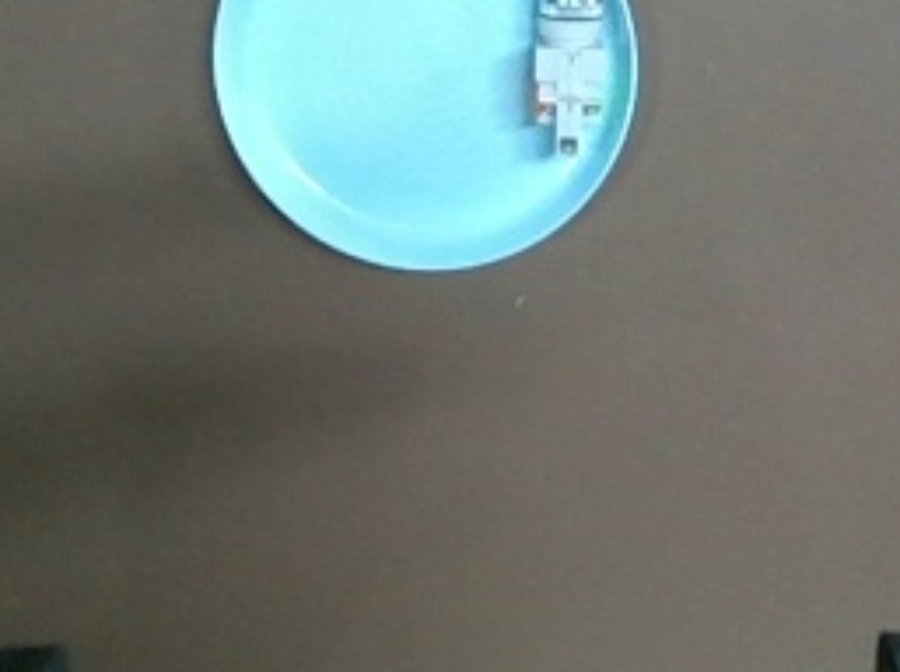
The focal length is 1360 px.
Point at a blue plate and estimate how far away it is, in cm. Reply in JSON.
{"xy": [372, 22], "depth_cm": 59.9}
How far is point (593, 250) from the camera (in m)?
0.628
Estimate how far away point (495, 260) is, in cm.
62.9
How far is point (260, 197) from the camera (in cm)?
62.1
